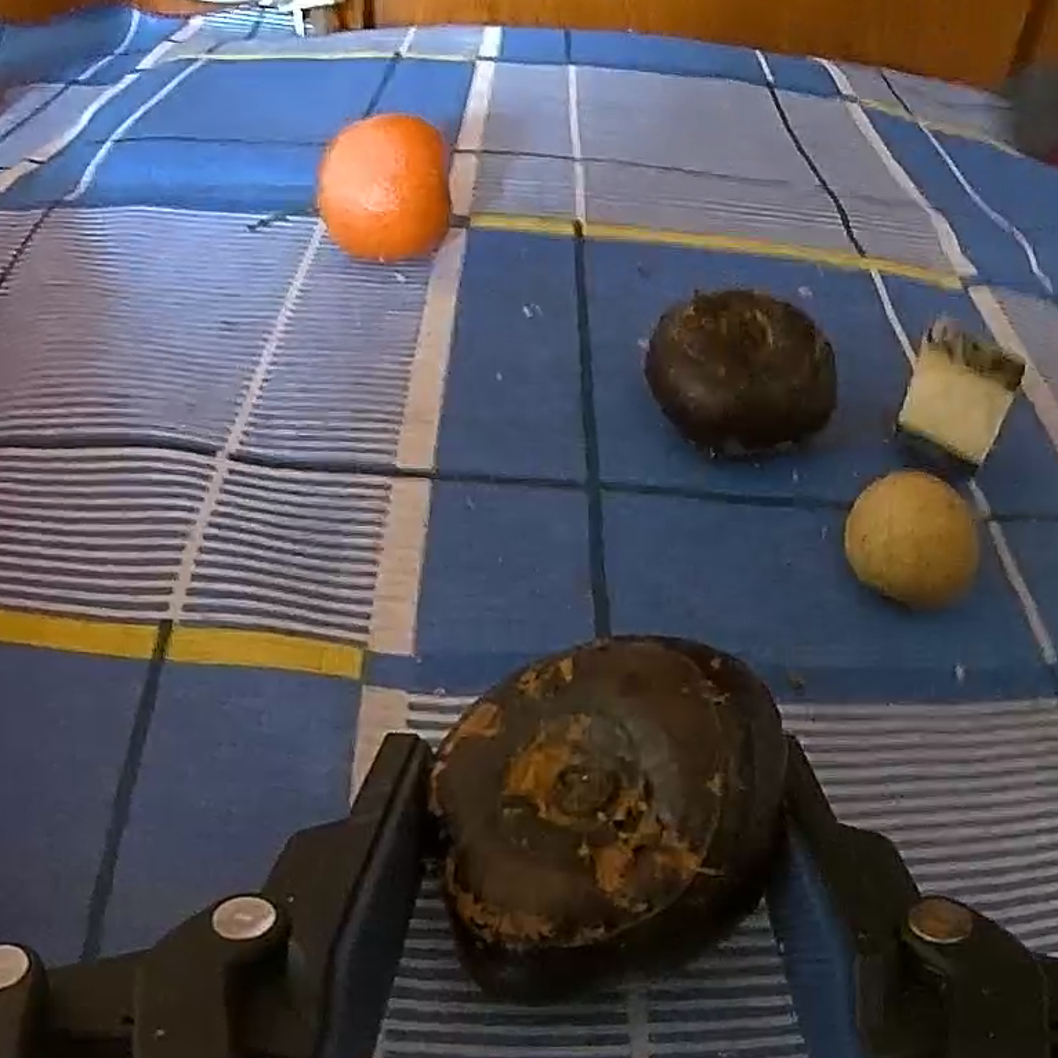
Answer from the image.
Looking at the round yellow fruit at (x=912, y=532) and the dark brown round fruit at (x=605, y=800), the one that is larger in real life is the dark brown round fruit.
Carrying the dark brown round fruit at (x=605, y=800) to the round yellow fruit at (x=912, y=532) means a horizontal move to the right in the frame.
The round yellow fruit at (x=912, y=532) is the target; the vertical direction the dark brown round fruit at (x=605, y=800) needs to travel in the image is up.
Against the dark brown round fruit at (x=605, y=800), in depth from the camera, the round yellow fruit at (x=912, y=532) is farther.
